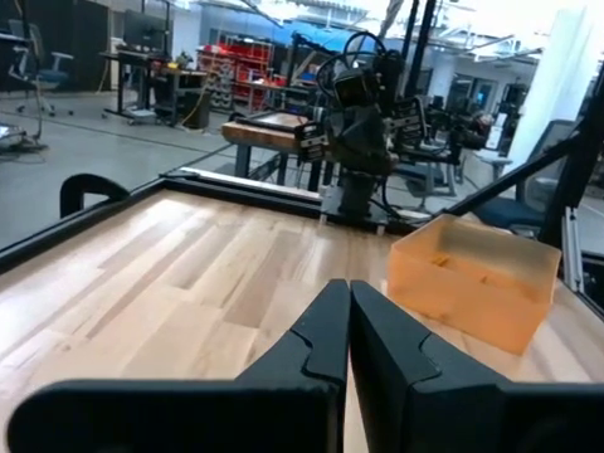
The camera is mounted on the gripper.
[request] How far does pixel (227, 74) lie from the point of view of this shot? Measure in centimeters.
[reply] Roughly 476 cm.
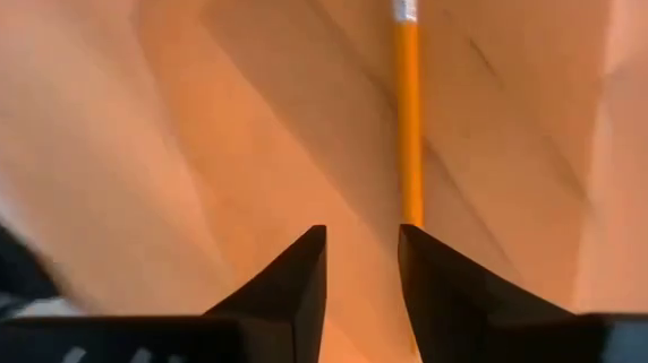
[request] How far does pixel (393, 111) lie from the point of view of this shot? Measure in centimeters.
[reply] Roughly 14 cm.
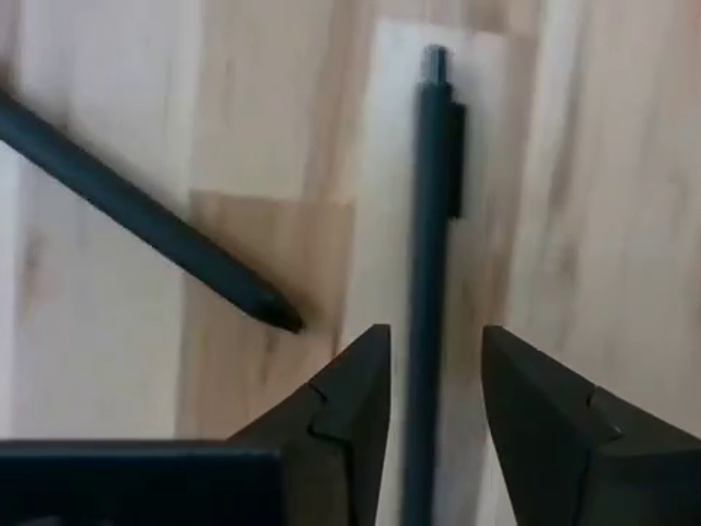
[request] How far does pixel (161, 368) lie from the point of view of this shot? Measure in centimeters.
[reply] Roughly 14 cm.
